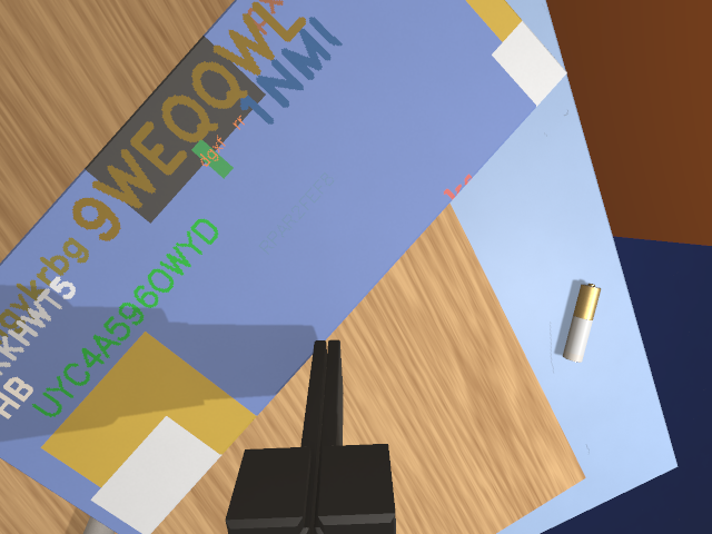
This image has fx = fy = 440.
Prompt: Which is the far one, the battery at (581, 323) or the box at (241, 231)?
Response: battery

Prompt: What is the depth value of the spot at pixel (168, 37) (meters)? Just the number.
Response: 0.21

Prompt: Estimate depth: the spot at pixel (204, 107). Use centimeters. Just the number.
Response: 13

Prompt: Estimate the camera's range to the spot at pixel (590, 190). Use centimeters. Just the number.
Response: 25

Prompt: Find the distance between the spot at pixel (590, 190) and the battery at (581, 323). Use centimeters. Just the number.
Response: 8

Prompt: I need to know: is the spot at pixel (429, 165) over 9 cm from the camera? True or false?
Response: true

